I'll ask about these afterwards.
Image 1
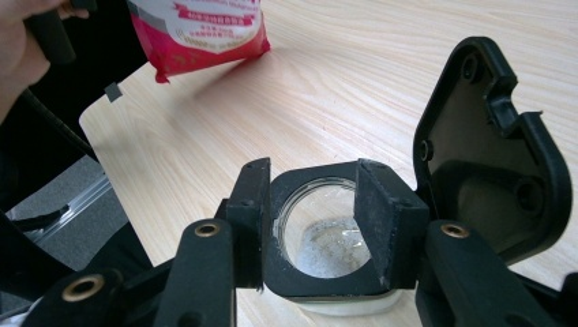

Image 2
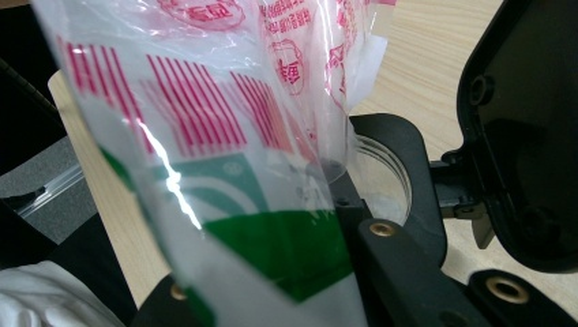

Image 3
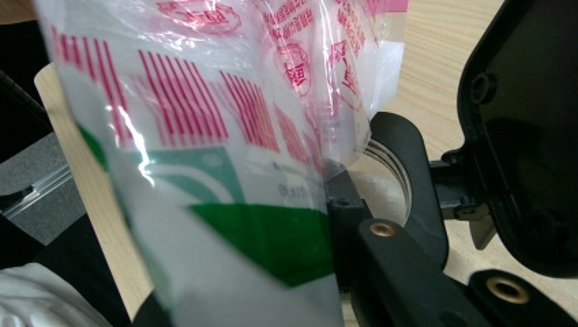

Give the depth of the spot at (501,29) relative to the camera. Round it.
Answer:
9 cm
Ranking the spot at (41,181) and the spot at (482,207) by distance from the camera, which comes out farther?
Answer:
the spot at (41,181)
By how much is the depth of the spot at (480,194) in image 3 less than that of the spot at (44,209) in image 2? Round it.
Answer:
107 cm
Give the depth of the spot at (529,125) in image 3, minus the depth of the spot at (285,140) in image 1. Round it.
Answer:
-23 cm
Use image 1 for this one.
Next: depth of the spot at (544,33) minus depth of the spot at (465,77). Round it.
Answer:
18 cm
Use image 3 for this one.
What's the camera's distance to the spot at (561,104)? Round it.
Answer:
7 cm
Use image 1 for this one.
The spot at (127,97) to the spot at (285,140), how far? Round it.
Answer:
28 cm
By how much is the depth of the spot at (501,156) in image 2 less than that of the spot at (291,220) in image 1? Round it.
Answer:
9 cm
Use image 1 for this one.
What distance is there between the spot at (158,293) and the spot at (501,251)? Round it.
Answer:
8 cm
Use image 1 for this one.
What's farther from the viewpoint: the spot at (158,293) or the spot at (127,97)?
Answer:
the spot at (127,97)
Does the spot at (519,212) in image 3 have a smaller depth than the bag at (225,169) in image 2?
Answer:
no
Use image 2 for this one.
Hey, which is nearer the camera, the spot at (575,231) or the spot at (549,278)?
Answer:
the spot at (575,231)
